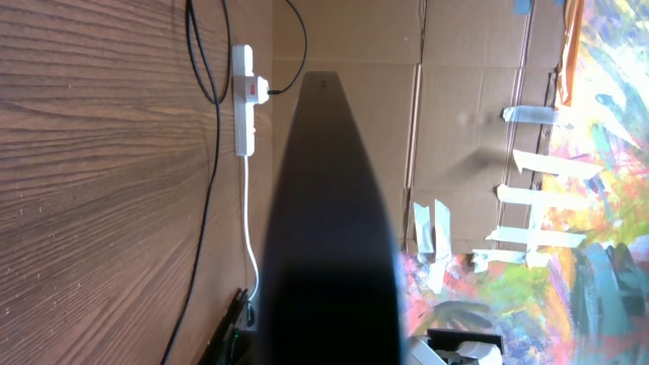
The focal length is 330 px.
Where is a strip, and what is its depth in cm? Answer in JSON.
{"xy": [537, 162], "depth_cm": 103.5}
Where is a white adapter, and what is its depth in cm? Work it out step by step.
Pixel: (248, 84)
Edges: (250, 46), (250, 155)
Span in the image = 155 - 46 = 109 px
True span: about 20.5 cm
Distance from the camera = focal length * true span / span in the image = 330 * 20.5 / 109 = 62.1 cm
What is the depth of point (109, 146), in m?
0.275
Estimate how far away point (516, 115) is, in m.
1.004
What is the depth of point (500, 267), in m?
1.112
